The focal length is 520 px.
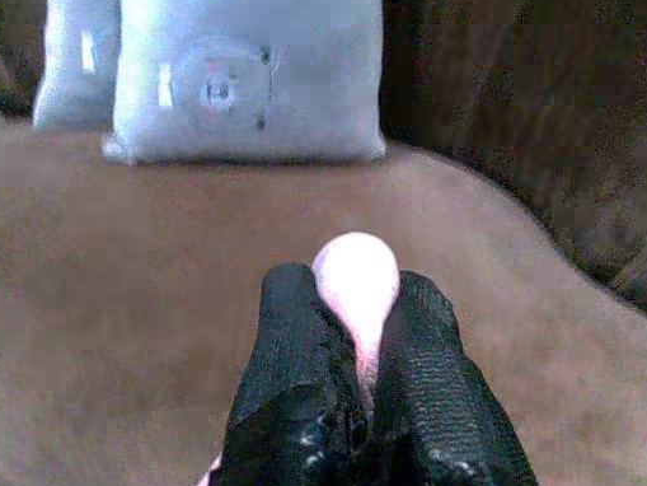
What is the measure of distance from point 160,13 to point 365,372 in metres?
0.400

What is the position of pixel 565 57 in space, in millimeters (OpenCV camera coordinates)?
(204, -156, 441)

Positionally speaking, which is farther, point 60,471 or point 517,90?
point 517,90

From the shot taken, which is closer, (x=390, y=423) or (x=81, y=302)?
(x=390, y=423)

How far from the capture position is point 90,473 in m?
0.239

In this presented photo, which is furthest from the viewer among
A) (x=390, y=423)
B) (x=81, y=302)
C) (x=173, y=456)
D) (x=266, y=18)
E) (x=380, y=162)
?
(x=380, y=162)

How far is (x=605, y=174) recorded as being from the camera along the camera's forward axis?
384 mm

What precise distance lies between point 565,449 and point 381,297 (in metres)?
0.243

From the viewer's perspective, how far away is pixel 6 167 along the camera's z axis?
1.412 feet

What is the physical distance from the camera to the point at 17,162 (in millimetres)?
437

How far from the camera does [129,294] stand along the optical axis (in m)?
0.307

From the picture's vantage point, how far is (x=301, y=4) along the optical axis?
16.15 inches

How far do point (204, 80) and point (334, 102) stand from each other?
0.120 metres

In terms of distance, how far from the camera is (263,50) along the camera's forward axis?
0.410 m

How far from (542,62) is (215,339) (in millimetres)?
376

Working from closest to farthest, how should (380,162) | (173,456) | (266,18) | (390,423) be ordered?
(390,423) → (173,456) → (266,18) → (380,162)

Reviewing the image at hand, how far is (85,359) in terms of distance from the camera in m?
0.274

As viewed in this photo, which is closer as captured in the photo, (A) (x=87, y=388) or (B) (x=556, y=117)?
(A) (x=87, y=388)

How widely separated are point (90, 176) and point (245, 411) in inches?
15.91

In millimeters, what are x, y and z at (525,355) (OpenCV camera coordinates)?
(120, 67, 310)

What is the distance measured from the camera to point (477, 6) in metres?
0.531

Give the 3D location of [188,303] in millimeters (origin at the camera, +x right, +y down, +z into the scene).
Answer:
(-80, 36, 304)

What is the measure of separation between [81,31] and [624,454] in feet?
1.809
